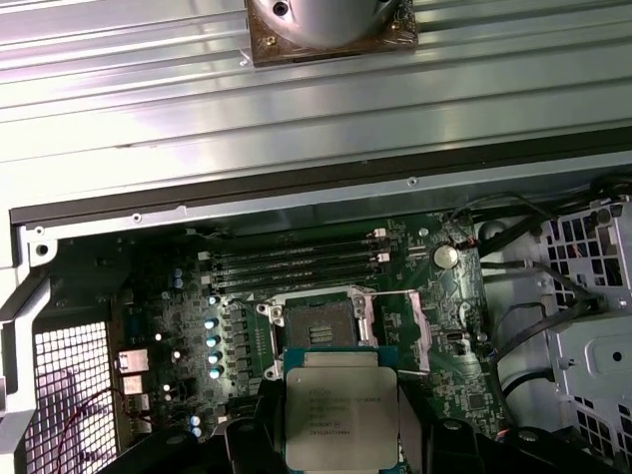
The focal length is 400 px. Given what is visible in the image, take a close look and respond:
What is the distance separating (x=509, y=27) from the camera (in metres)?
0.383

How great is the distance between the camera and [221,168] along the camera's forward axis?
373 mm

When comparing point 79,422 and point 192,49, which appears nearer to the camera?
point 79,422

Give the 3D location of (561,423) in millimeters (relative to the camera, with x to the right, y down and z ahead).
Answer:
(212, 161, 333)

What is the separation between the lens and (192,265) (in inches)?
13.44

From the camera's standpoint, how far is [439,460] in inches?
3.44

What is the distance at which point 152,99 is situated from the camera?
0.381 metres

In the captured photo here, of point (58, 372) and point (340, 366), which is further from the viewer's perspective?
point (58, 372)

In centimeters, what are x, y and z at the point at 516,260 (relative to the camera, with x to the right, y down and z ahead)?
(17.9, 2.1, 35.0)

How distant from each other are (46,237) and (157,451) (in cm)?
15.4

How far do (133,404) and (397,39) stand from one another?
39.8cm

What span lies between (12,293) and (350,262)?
0.230m

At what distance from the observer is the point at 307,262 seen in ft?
1.111

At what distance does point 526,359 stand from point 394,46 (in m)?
0.311

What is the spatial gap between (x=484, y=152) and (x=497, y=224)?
182mm

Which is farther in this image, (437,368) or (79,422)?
(437,368)

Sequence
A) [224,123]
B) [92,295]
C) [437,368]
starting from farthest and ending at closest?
[224,123]
[437,368]
[92,295]

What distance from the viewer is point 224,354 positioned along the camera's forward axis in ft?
1.094

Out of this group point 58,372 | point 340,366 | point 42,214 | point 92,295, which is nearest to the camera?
point 340,366

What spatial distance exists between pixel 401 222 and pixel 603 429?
0.222m

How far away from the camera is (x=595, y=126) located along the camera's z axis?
1.181 feet

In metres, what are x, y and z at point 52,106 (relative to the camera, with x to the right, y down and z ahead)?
(-0.254, -0.126, 0.379)

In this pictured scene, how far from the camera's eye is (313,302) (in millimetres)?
335
